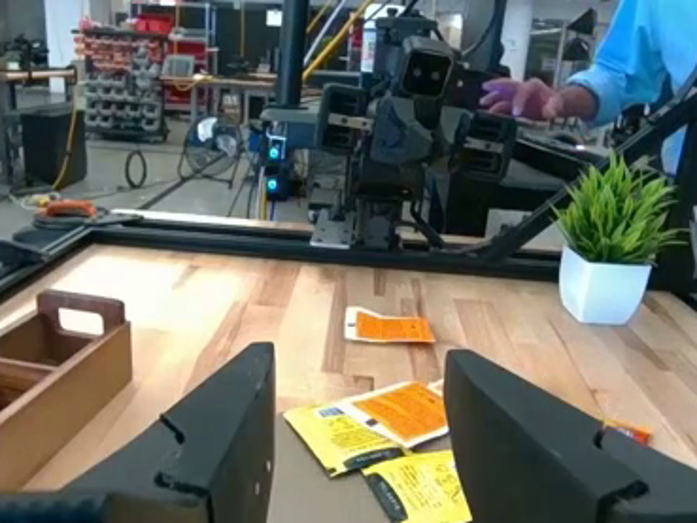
Q1. Towing the orange packet near x=373, y=327 and the thin yellow packet near x=414, y=486 away from the lens together, is the orange packet near x=373, y=327 the trailing one?
A. no B. yes
A1. A.

Q2. If a horizontal line swept down the image from its top edge, which would it touch first, the orange packet near x=373, y=327 or the thin yellow packet near x=414, y=486?
A. the orange packet B. the thin yellow packet
A2. A.

Q3. If pixel size alone were used to judge real size, would that method overestimate or underestimate the orange packet near x=373, y=327 relative to the thin yellow packet near x=414, y=486?
A. underestimate B. overestimate
A3. A.

